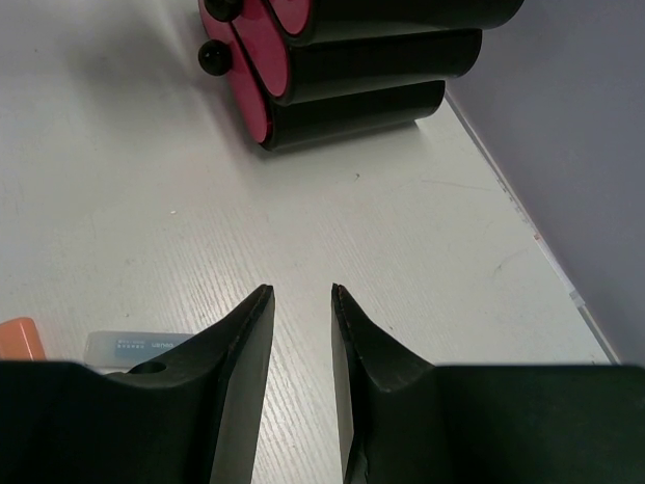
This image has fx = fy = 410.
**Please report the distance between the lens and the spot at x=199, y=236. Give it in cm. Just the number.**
33.3

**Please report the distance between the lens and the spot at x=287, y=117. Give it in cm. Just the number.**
34.4

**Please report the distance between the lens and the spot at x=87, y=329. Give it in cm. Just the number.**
28.1

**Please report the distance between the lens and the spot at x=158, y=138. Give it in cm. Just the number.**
35.8

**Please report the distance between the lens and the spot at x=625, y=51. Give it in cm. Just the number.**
35.8

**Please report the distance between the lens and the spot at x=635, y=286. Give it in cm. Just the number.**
40.7

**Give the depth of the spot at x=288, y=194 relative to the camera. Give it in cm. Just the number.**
37.6

